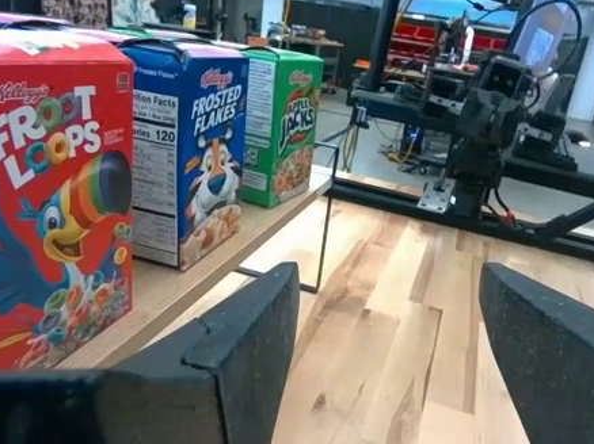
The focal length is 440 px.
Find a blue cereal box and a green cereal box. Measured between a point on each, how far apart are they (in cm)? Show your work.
Blue cereal box: pixel (191, 73), depth ≈ 22.1 cm
Green cereal box: pixel (285, 72), depth ≈ 33.2 cm
Gap across the image ≈ 4.6 cm
Depth gap = 33.2 - 22.1 = 11.1 cm
Distance = sqrt(gap across the image^2 + depth gap^2) = sqrt(4.6^2 + 11.1^2) = 12.0 cm
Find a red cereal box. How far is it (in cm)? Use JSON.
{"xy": [23, 92], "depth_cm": 13.4}
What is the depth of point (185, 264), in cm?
25.5
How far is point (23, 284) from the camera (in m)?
0.150
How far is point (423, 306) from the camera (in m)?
0.532
